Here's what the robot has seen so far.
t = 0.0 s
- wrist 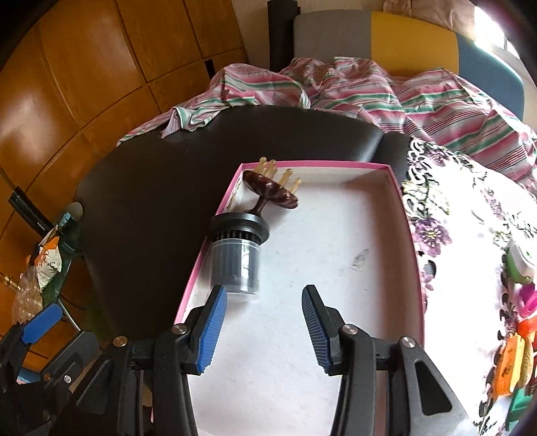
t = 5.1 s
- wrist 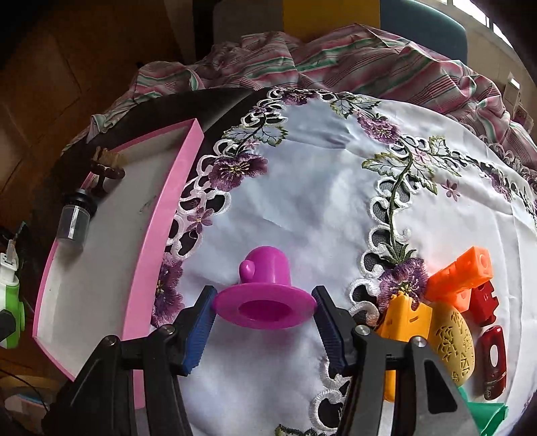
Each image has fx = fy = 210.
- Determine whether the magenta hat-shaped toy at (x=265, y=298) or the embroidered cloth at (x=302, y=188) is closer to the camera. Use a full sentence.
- When the magenta hat-shaped toy at (x=265, y=298) and the embroidered cloth at (x=302, y=188) are compared by distance to the camera, the closer is the magenta hat-shaped toy.
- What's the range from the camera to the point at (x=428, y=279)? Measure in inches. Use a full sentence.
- Looking through the camera, the point at (x=428, y=279) is about 4.8 inches away.
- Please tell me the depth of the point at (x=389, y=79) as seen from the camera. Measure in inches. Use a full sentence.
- The photo places the point at (x=389, y=79) at a depth of 12.0 inches.
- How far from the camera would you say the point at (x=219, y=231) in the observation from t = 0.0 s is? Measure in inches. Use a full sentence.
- The distance between the lens and the point at (x=219, y=231) in the observation from t = 0.0 s is 6.8 inches.
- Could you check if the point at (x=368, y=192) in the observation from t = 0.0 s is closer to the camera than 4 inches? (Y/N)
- N.
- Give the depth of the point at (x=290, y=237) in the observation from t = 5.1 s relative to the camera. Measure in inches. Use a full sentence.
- The point at (x=290, y=237) in the observation from t = 5.1 s is at a depth of 6.2 inches.
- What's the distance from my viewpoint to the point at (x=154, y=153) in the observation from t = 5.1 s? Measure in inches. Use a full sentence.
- The camera's distance to the point at (x=154, y=153) in the observation from t = 5.1 s comes out to 9.6 inches.
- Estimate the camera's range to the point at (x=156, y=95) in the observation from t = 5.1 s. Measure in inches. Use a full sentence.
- Seen from the camera, the point at (x=156, y=95) in the observation from t = 5.1 s lies at a depth of 17.7 inches.
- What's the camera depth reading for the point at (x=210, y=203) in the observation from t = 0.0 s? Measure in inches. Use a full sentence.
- In camera coordinates, the point at (x=210, y=203) in the observation from t = 0.0 s has a depth of 10.9 inches.
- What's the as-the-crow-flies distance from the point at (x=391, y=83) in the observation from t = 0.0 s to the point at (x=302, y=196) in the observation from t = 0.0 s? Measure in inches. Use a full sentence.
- A straight line from the point at (x=391, y=83) in the observation from t = 0.0 s to the point at (x=302, y=196) in the observation from t = 0.0 s would be 24.5 inches long.
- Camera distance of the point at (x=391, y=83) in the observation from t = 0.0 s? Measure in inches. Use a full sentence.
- From where the picture was taken, the point at (x=391, y=83) in the observation from t = 0.0 s is about 17.3 inches away.
